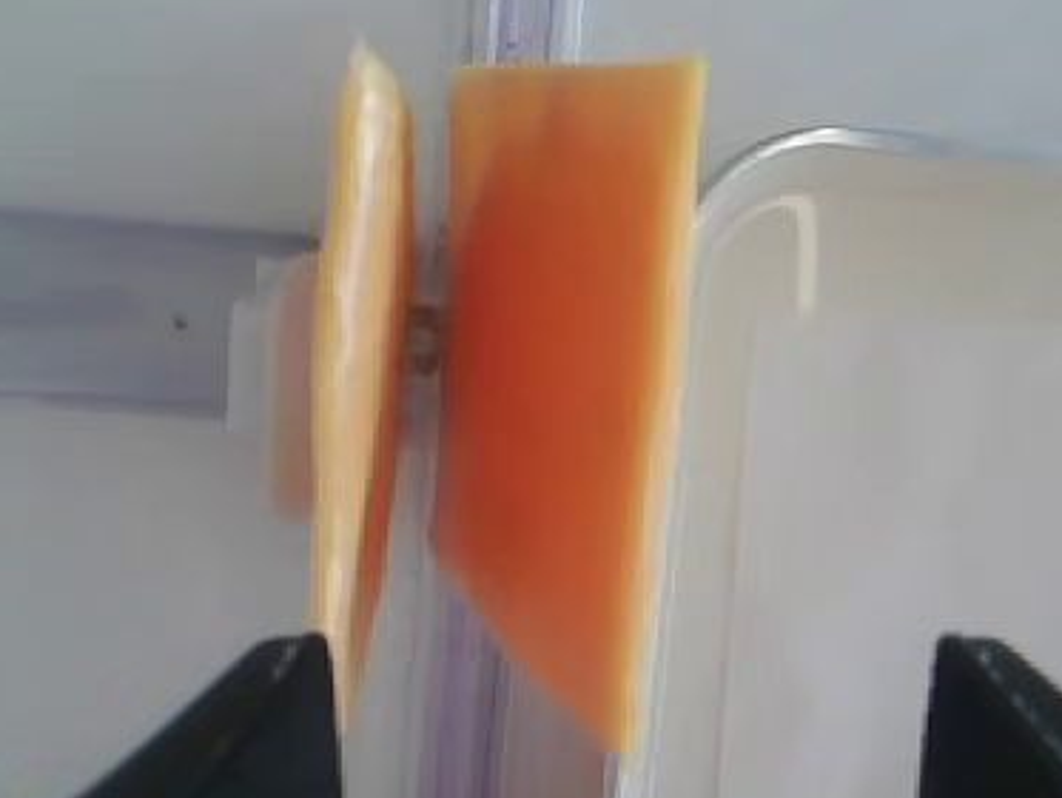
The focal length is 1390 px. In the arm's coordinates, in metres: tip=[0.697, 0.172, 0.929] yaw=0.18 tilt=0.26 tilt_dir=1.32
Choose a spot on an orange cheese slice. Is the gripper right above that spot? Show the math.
Orange cheese slice: pixel (573, 161)
Going straight down, the gripper lands at: (573, 523)
Offset right in the image ≈ 0.002 m
Offset up in the image ≈ 0.047 m
Image right, in the arm's axes = (cos(yaw), sin(yaw)) = (cos(0.18), sin(0.18)) = (0.984, 0.179)
Image up, in the arm's axes = (-sin(yaw), cos(yaw)) = (-0.179, 0.984)
Move = offset right * image right + offset up * image up = 0.002 * (0.984, 0.179) + 0.047 * (-0.179, 0.984) = (-0.006, 0.047) m
Target = tip + move = (0.697, 0.172) + (-0.006, 0.047) = (0.691, 0.219) m
Length of the move = sqrt((-0.006)^2 + 0.047^2) = 0.047 m
Lined up (within 0.02 m)? 0.047 >= 0.02, so no
